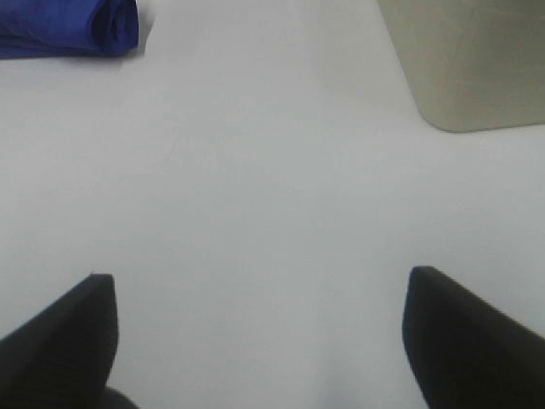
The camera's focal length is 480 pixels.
To point right at the beige box at pixel x=473, y=44, I need to shift 154 mm to the right and 41 mm up.
Depth-wise, along the approach, the beige box at pixel x=473, y=44 lies in front of the fingers by 240 mm.
